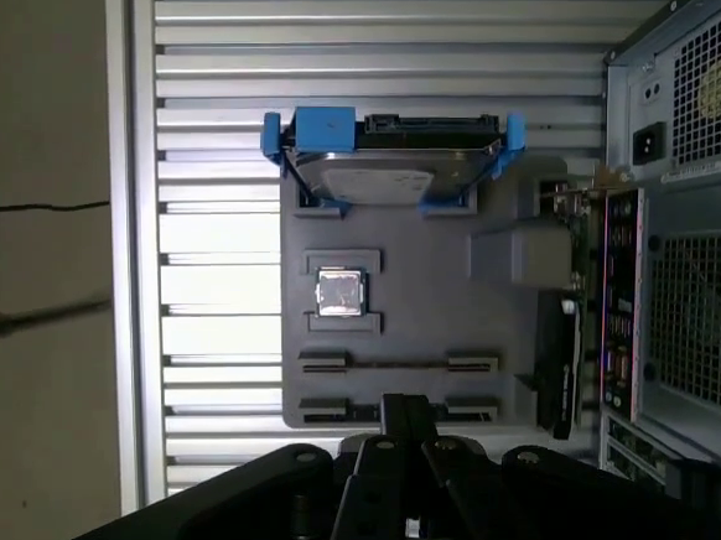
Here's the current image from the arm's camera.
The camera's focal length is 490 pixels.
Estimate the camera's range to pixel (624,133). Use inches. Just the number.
14.1

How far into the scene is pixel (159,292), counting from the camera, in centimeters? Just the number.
37.9

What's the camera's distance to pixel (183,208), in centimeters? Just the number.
37.7

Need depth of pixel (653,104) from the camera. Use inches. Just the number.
12.9

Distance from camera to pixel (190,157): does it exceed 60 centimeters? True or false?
false

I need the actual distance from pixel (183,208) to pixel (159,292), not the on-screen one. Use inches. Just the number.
2.7

